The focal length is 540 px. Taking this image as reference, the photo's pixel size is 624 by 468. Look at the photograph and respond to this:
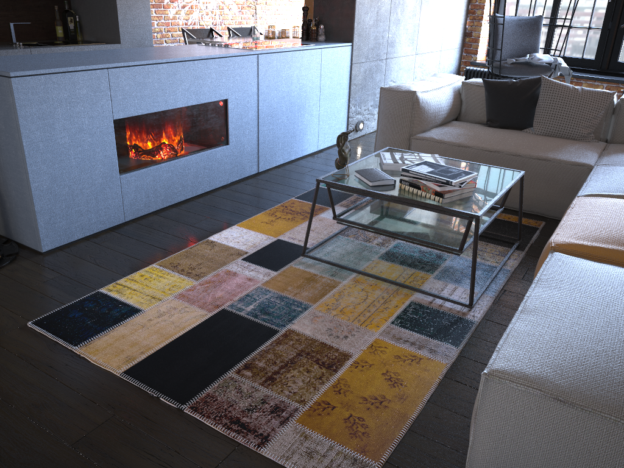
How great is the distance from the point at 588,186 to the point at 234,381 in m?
1.98

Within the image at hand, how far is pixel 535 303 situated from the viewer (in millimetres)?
1606

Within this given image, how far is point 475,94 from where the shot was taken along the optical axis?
3955mm

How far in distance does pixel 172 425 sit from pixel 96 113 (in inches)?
66.4

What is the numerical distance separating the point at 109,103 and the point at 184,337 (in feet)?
4.45

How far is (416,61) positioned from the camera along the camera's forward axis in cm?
575

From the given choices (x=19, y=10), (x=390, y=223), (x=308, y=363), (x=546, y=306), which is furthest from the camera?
(x=19, y=10)

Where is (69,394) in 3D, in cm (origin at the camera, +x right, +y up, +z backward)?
(-76, -49, -170)

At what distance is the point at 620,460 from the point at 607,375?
19 centimetres

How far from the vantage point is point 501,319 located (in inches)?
86.4

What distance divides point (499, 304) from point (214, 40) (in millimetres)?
4487

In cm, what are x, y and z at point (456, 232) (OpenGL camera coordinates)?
(67, 2, -250)

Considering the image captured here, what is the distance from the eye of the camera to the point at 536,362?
52.3 inches

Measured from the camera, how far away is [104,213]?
9.25ft

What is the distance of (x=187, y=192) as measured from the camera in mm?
3307

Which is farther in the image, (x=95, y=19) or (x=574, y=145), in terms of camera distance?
(x=95, y=19)

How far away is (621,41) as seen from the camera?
18.8ft

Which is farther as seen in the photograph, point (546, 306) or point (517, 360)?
point (546, 306)

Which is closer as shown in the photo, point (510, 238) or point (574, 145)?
point (510, 238)

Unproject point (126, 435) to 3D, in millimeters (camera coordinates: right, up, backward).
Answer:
(-531, -566, -1546)

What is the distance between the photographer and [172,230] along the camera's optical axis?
2.90 metres

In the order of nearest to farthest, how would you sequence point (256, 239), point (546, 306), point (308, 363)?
point (546, 306), point (308, 363), point (256, 239)

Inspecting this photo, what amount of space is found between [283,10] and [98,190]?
6.62m
